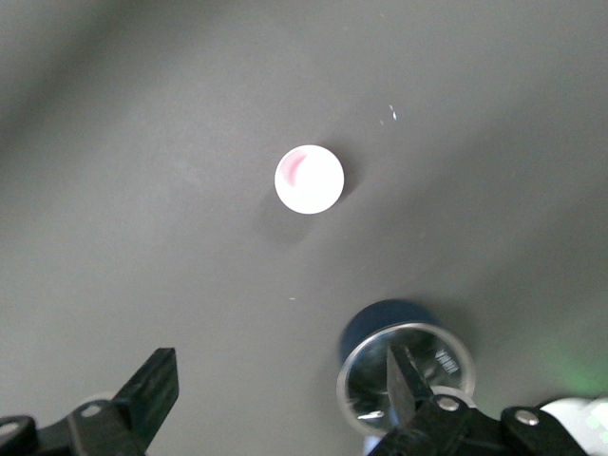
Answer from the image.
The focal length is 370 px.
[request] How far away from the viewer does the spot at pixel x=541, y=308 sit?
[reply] 54.3 cm
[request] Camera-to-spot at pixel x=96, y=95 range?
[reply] 46.0 cm
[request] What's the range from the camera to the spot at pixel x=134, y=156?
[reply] 47.8 cm
